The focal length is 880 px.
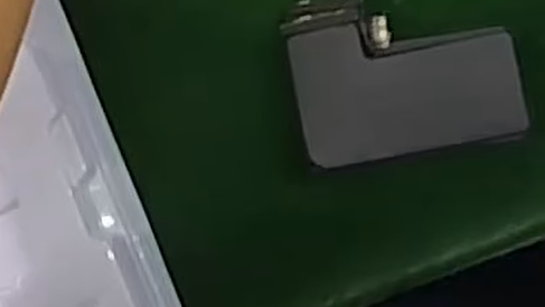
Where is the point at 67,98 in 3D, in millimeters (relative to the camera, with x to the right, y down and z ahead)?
(-76, -21, 324)

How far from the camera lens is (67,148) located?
312 mm

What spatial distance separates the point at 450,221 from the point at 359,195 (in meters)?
0.035

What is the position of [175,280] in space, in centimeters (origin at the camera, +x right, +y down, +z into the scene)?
(-3.8, 5.0, 34.7)

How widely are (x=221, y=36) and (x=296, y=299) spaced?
106 mm

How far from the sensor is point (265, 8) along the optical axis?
0.337m

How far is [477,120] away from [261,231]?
0.093m

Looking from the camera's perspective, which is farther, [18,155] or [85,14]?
[85,14]

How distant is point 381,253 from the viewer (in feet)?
1.094

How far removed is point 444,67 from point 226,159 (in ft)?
0.300

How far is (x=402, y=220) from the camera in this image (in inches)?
13.02

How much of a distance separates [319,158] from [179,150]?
59 millimetres

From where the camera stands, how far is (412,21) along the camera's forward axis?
0.333 meters

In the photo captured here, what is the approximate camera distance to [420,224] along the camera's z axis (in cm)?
33.0

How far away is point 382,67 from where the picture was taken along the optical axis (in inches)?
12.43

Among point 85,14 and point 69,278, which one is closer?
point 69,278

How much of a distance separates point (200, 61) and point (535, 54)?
0.421ft

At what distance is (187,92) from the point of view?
1.130ft

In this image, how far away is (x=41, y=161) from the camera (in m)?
0.311

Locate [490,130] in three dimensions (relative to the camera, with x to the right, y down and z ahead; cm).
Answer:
(7.8, -0.8, 31.1)

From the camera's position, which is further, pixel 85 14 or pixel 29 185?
pixel 85 14
